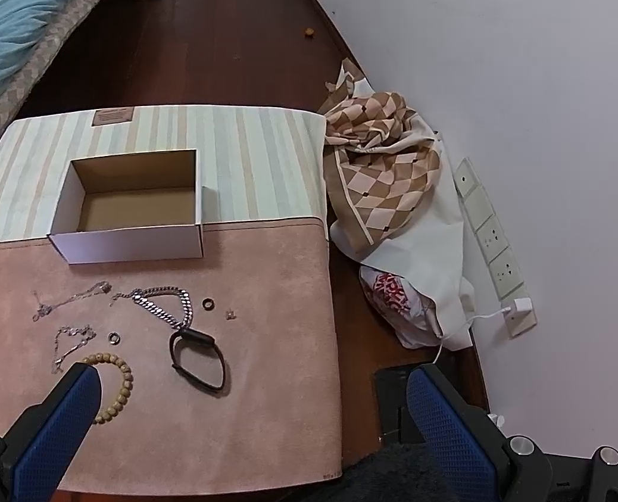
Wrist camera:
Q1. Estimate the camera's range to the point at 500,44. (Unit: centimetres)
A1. It's about 65.6 cm away.

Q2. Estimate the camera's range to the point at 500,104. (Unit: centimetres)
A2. It's about 70.8 cm away.

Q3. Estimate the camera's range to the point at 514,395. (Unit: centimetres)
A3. It's about 69.1 cm away.

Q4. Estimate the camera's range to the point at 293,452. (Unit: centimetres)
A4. It's about 34.1 cm away.

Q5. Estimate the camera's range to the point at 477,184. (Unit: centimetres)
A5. It's about 83.3 cm away.

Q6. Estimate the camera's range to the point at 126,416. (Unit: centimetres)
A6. It's about 32.2 cm away.

